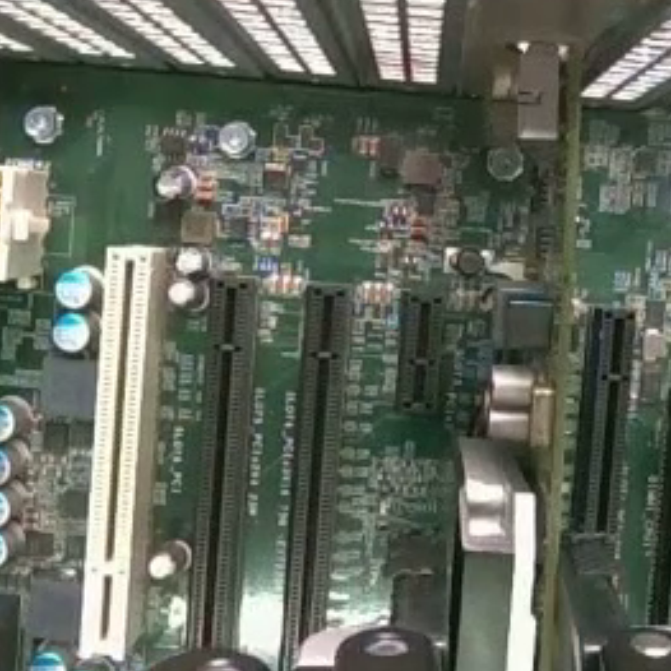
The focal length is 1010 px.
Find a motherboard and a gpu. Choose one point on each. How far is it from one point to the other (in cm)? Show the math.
Motherboard: pixel (307, 404), depth: about 21.8 cm
Gpu: pixel (496, 603), depth: about 14.4 cm
Gap across the image: about 4.2 cm
Depth gap = 21.8 - 14.4 = 7.4 cm
Total distance = sqrt(gap across the image^2 + depth gap^2) = sqrt(4.2^2 + 7.4^2) = 8.5 cm
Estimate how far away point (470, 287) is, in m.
0.22
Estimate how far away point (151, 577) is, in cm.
21.8
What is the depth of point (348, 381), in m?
0.22
